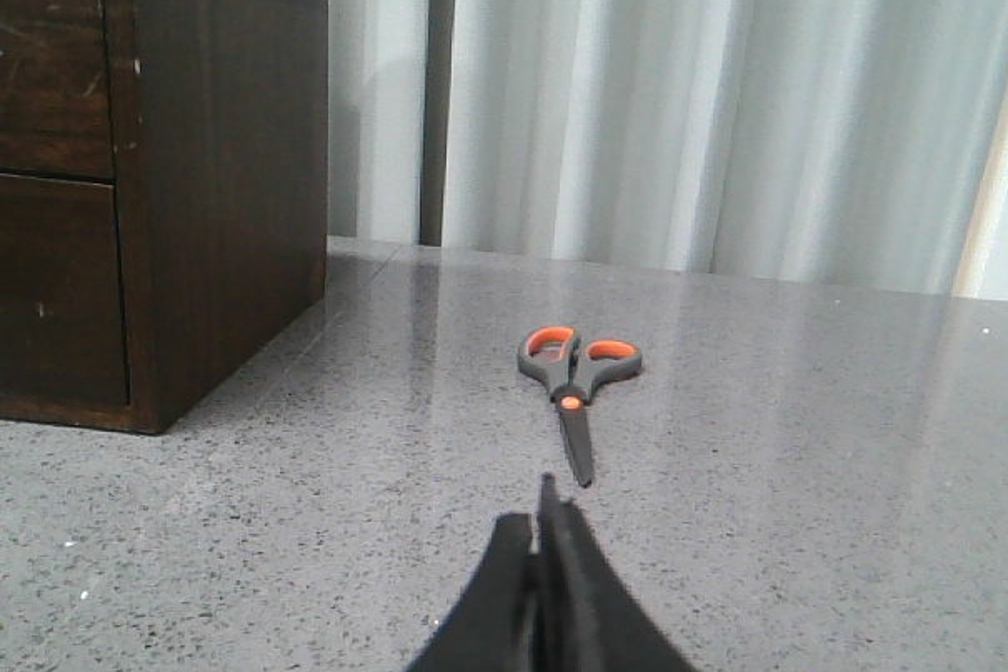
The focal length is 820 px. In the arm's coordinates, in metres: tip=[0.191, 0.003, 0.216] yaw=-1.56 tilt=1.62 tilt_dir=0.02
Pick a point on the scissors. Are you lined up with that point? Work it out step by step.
Scissors: at (570, 382)
Going straight down, the gripper lands: below the image
Error right in the image ≈ 0.022 m
Error up in the image ≈ 0.348 m
Image right, in the arm's axes = (cos(yaw), sin(yaw)) = (cos(-1.56), sin(-1.56)) = (0.011, -1.000)
Image up, in the arm's axes = (-sin(yaw), cos(yaw)) = (1.000, 0.011)
Move = error right × image right + error up × image up = 0.022 × (0.011, -1.000) + 0.348 × (1.000, 0.011) = (0.348, -0.018) m
Target = tip + move = (0.191, 0.003) + (0.348, -0.018) = (0.539, -0.015) m
Length of the move = √(0.348² + (-0.018)²) = 0.348 m
Lined up (within 0.02 m)? 0.348 ≥ 0.02, so no
